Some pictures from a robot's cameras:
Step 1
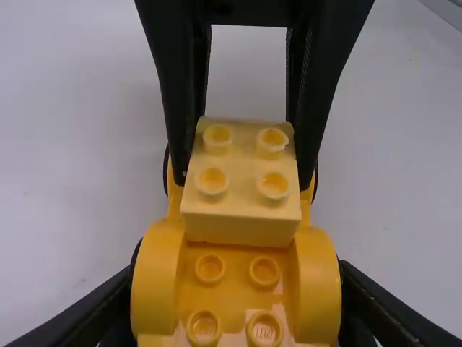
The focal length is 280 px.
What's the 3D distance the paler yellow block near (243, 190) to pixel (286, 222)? 0.6 inches.
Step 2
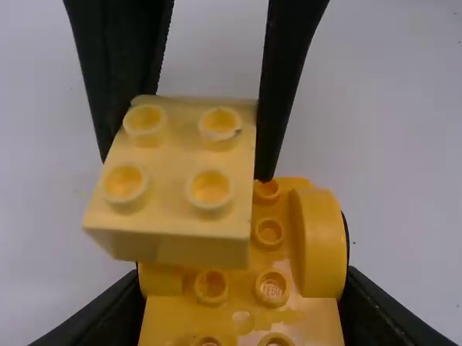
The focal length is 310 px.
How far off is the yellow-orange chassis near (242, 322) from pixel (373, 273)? 2.2 inches.
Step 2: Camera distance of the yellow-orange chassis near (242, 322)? 2.9 inches.
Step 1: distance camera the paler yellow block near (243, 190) 3.2 inches.
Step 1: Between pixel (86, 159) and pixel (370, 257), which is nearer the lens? Pixel (370, 257).
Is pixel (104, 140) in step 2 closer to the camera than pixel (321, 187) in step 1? Yes.
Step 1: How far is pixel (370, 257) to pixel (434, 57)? 9.1 inches.
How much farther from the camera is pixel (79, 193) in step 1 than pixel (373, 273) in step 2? 0.9 inches.
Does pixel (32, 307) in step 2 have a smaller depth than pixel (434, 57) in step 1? Yes.
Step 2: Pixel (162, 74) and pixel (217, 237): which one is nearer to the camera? Pixel (217, 237).
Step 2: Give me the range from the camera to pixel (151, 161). 2.6 inches.
